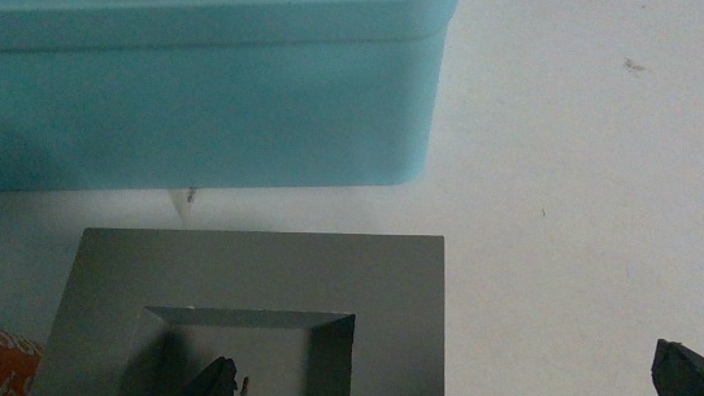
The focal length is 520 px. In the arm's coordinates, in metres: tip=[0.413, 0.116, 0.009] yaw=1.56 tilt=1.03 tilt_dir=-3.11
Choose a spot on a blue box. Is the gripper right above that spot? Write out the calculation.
Blue box: pixel (152, 57)
Spot straight below the gripper: (422, 373)
Gap right in the picture ≈ -0.074 m
Gap up in the picture ≈ 0.087 m
Picture right, in the arm's axes = (cos(yaw), sin(yaw)) = (cos(1.56), sin(1.56)) = (0.011, 1.000)
Picture up, in the arm's axes = (-sin(yaw), cos(yaw)) = (-1.000, 0.011)
Move = gap right × picture right + gap up × picture up = -0.074 × (0.011, 1.000) + 0.087 × (-1.000, 0.011) = (-0.088, -0.073) m
New position = tip + move = (0.413, 0.116) + (-0.088, -0.073) = (0.325, 0.043) m
Distance to move = √((-0.088)² + (-0.073)²) = 0.114 m
Lined up (within 0.02 m)? 0.114 ≥ 0.02, so no
